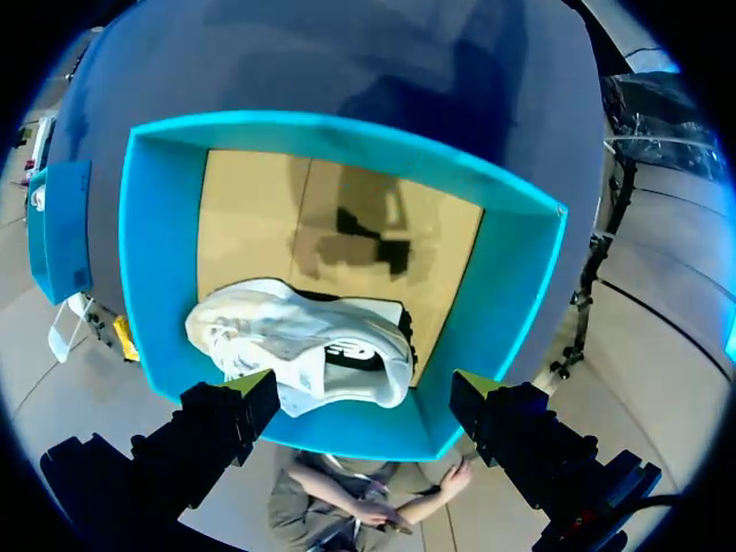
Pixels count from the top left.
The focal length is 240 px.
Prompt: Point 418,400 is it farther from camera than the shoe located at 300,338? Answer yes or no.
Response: Yes

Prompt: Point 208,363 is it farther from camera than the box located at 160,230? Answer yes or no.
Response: Yes

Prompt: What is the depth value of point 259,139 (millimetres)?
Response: 173 millimetres

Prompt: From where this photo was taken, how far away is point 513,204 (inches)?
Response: 7 inches

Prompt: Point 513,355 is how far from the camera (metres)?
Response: 0.17 metres

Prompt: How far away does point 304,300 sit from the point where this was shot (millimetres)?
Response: 283 millimetres

